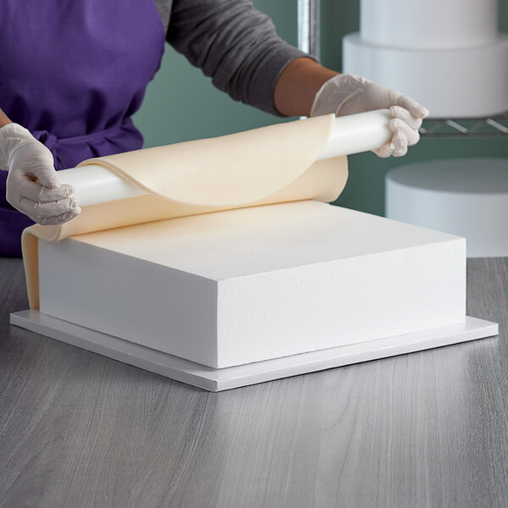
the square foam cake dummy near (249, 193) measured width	1.0 ft
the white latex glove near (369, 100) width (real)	0.3 ft
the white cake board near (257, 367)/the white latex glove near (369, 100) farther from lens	The white latex glove
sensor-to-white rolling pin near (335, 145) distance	6.8 ft
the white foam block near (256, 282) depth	5.9 ft
